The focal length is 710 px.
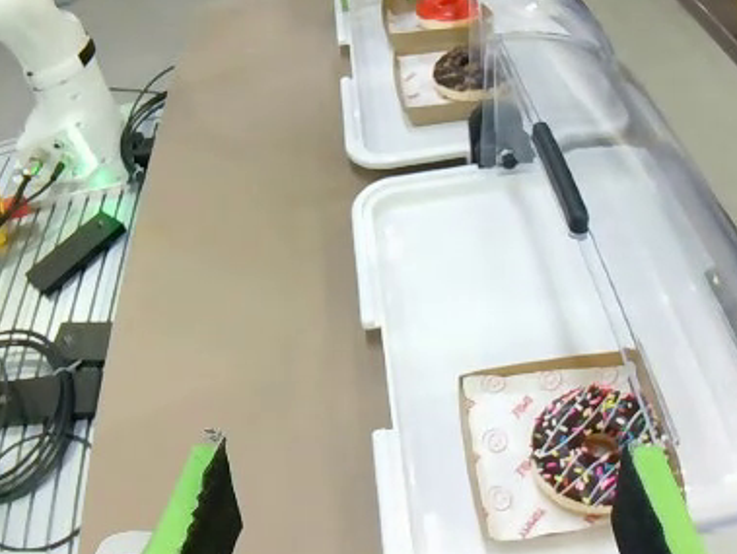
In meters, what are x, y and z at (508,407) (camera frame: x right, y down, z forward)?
(0.102, 0.096, 0.504)

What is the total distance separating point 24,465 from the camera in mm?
713

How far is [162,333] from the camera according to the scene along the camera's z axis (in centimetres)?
62.4

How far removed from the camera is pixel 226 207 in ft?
2.40

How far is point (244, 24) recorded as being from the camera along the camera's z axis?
1.03m

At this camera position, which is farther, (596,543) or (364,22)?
(364,22)

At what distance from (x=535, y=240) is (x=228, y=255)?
11.56 inches

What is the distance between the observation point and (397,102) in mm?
808

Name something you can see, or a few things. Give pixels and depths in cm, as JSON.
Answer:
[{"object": "brown table", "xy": [269, 277], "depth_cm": 65.4}]

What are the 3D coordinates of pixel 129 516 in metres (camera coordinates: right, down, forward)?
(-0.185, 0.183, 0.501)

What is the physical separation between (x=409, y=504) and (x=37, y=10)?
821mm

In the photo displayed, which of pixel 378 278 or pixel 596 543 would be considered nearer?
pixel 596 543

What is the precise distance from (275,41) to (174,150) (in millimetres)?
259

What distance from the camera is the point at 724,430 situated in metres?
0.33

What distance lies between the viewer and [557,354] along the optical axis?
537 millimetres

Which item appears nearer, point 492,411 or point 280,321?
point 492,411

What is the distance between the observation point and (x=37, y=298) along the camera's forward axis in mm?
898

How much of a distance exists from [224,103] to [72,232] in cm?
30.1
